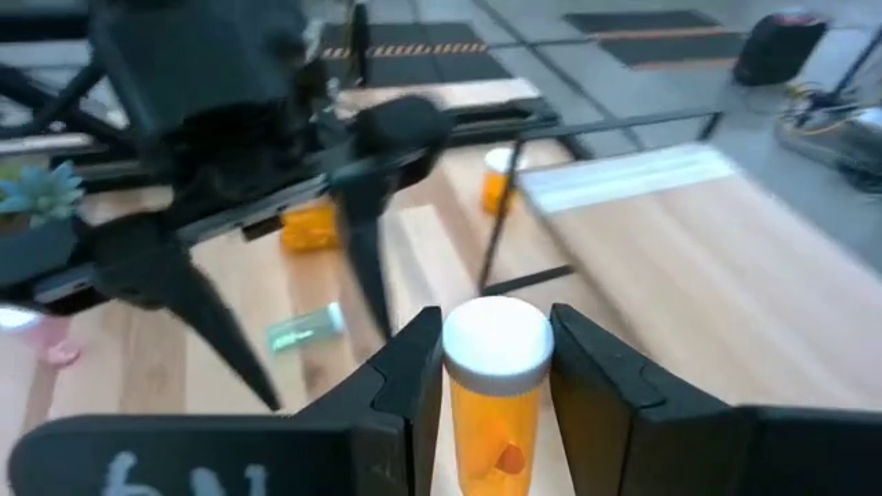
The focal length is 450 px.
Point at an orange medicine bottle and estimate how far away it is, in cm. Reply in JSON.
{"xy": [498, 338], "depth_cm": 9.4}
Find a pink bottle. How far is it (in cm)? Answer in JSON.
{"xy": [42, 329], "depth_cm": 32.7}
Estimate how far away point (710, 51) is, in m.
3.13
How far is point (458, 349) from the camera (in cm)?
9.3
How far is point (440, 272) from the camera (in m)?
0.46
